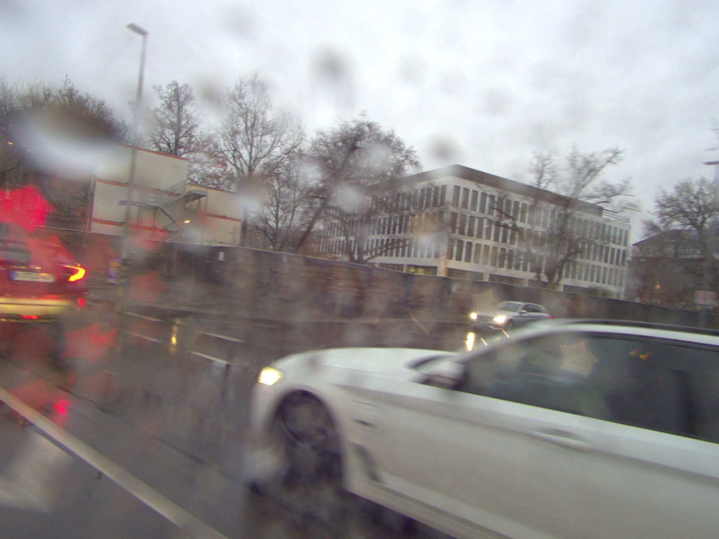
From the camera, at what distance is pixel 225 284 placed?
22434 millimetres

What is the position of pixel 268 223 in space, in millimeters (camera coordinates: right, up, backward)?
(-12903, 6266, -62377)

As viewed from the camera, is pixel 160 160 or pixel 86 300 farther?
pixel 160 160

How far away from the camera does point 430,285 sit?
2500cm

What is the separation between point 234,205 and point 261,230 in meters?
8.77

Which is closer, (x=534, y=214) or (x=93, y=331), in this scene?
(x=93, y=331)

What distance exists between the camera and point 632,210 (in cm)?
2954

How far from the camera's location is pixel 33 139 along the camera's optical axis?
1609 inches

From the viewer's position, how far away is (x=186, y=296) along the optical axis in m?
17.6

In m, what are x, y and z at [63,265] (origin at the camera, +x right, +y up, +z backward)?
(-4.38, 0.06, -6.56)

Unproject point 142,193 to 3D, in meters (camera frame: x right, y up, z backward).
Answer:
(-16.31, 5.46, -33.42)

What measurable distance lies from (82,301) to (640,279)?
161 feet

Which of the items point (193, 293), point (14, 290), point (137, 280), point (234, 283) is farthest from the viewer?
point (137, 280)

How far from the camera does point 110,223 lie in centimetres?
3240

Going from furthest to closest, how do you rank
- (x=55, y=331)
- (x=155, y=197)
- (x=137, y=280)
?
(x=155, y=197)
(x=137, y=280)
(x=55, y=331)

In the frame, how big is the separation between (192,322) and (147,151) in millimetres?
26731

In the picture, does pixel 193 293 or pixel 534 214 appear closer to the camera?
pixel 193 293

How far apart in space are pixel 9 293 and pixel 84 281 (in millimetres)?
932

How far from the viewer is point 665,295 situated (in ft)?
130

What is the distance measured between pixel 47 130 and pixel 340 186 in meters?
33.3

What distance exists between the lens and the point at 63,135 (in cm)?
4333

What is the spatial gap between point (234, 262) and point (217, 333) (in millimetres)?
12680

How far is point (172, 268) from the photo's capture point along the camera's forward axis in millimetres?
27358
